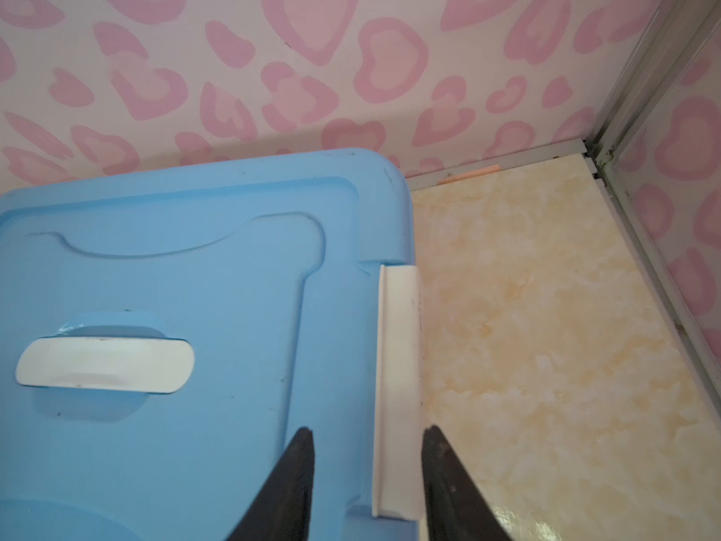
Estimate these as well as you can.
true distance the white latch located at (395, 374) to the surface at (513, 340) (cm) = 21
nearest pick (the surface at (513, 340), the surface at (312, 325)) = surface at (312, 325)
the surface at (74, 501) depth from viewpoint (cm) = 14
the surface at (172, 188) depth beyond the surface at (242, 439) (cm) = 6
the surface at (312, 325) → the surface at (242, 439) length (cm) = 5
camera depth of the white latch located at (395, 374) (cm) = 13
